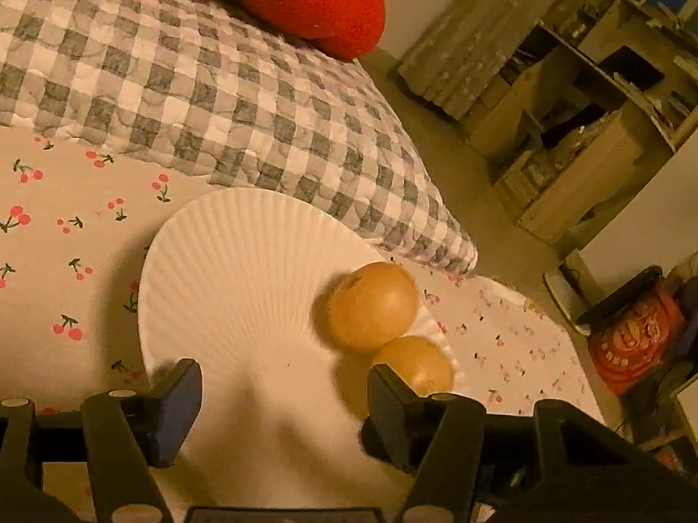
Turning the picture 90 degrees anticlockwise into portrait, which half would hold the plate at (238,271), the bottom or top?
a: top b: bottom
b
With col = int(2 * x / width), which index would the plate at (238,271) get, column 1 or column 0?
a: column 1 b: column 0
b
